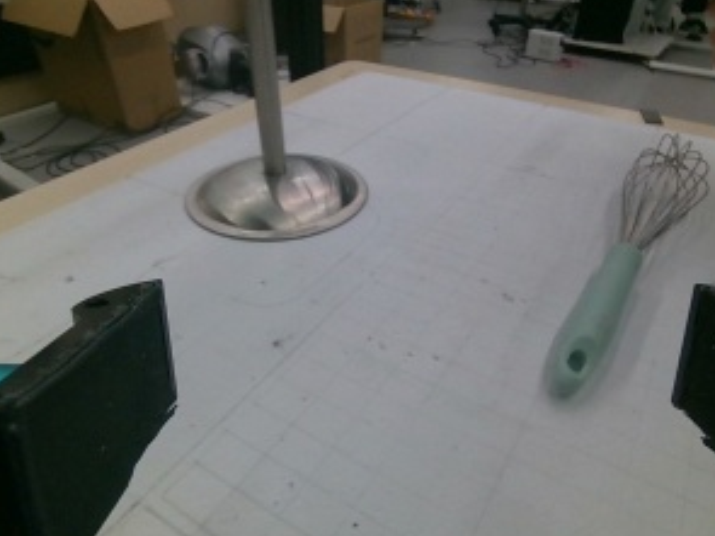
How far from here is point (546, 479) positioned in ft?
0.753

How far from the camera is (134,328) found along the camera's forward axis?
0.077 m

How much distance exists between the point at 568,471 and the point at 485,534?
0.051 meters

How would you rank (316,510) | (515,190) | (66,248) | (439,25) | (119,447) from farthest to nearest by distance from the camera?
(439,25) > (515,190) > (66,248) > (316,510) > (119,447)

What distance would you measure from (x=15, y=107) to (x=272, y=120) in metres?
2.220

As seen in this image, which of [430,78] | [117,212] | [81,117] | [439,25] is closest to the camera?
[117,212]

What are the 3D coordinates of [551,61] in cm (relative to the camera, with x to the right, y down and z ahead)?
(104.4, -110.8, 280.3)

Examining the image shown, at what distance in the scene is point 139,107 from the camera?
6.688 feet

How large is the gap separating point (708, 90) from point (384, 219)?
2764 mm

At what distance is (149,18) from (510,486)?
2084 mm

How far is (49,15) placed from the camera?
1794 mm

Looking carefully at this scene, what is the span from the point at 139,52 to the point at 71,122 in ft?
1.514

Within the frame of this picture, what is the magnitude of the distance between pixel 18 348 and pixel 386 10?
11.244 ft

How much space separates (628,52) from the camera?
273.6cm

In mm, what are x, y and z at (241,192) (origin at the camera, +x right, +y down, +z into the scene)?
(-95, -61, 433)

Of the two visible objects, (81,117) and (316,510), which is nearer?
(316,510)

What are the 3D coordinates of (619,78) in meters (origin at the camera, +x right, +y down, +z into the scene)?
(1.306, -0.942, 2.585)

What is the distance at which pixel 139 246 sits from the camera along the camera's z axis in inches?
15.03

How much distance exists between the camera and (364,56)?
2.446 m

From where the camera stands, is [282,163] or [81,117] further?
[81,117]

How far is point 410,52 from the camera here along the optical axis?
2924 mm

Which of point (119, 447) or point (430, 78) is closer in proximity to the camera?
point (119, 447)

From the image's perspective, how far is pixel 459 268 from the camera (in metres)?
0.359
